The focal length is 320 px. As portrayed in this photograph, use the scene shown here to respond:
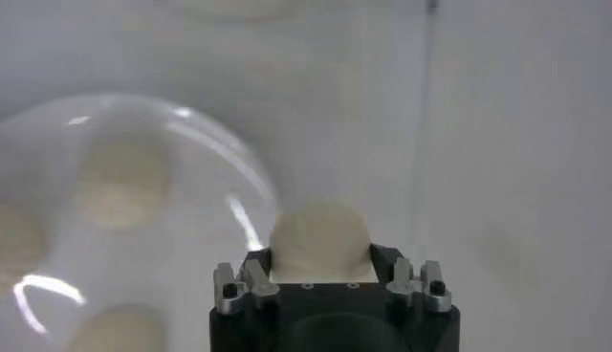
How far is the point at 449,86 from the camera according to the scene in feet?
1.544

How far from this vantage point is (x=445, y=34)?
1.562ft

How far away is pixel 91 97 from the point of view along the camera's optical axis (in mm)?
285

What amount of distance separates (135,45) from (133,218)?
173 millimetres

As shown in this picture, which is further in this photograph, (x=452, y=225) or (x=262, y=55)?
(x=452, y=225)

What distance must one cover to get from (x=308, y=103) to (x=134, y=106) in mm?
190

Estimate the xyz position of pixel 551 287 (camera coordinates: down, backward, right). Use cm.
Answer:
(12.3, -36.3, 28.3)

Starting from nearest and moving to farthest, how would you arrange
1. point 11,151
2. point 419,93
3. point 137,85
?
point 11,151
point 137,85
point 419,93

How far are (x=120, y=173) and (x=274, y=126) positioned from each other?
0.167 m

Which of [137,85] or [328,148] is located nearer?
[137,85]

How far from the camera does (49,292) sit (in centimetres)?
28.2

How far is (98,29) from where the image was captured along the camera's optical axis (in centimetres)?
30.0

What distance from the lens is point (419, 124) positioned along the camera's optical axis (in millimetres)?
459

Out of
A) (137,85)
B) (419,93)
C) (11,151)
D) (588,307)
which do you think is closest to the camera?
(11,151)

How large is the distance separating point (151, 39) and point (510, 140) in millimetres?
441

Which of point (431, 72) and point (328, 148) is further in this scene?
point (431, 72)

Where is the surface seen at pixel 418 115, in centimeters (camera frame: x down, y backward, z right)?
(-9.7, -45.8, 16.0)

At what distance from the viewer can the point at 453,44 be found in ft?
1.553

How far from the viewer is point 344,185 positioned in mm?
410

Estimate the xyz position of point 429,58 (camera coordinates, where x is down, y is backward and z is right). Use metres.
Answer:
(-0.182, -0.465, 0.180)

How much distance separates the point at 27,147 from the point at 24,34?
0.336ft

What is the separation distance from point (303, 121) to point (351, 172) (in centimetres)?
9.2

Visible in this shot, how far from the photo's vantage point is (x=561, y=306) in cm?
35.8
